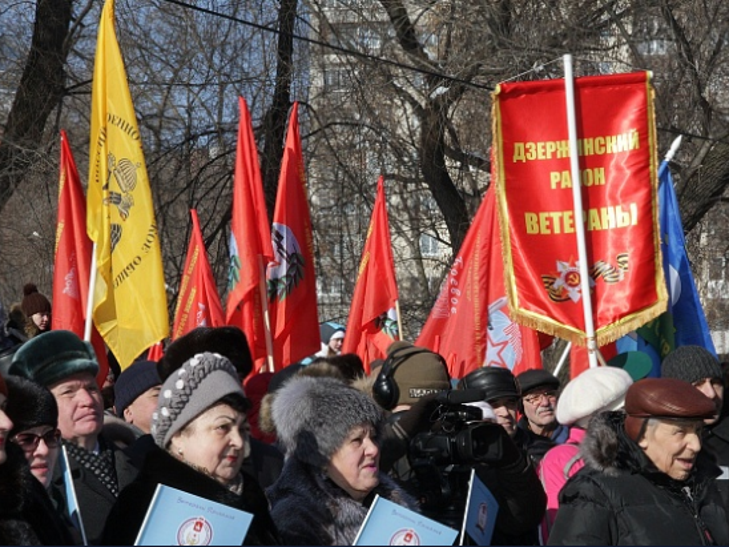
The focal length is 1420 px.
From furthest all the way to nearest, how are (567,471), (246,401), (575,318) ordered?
(575,318), (567,471), (246,401)

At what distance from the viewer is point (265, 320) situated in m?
8.70

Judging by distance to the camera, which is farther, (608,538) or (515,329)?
(515,329)

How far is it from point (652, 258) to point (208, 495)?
410 centimetres

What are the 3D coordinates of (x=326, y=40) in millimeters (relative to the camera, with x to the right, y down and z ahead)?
(-379, -2328, 14228)

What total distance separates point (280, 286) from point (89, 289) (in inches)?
66.4

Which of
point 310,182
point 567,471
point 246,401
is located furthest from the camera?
point 310,182

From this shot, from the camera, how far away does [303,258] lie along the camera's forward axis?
364 inches

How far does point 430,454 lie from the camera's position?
4288mm

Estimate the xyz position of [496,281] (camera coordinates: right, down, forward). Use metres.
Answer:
(0.87, 0.05, 9.30)

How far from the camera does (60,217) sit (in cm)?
884

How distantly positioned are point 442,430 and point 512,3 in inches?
390

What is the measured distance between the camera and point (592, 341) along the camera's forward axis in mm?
6965

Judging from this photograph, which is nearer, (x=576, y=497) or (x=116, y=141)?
(x=576, y=497)

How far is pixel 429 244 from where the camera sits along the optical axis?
22.2m

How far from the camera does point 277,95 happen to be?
13.7 metres

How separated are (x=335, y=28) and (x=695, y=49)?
364 cm

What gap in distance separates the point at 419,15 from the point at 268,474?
31.7 feet

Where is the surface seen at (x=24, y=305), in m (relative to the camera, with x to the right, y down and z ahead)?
(-2.22, 0.21, 9.28)

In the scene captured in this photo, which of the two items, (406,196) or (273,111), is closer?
(273,111)

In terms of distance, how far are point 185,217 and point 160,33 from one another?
7.20 feet

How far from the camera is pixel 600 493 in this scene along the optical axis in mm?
4091

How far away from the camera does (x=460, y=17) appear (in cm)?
1387
